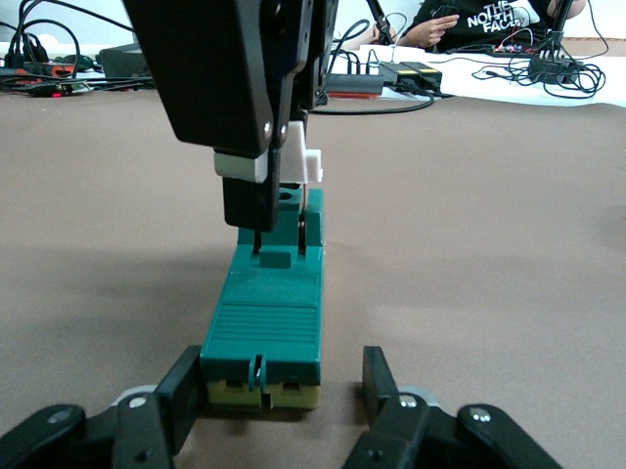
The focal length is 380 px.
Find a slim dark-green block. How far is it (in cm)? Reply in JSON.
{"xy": [269, 322], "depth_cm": 14.6}
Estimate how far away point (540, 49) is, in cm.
82.6
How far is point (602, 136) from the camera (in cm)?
44.0
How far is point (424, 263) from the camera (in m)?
0.23
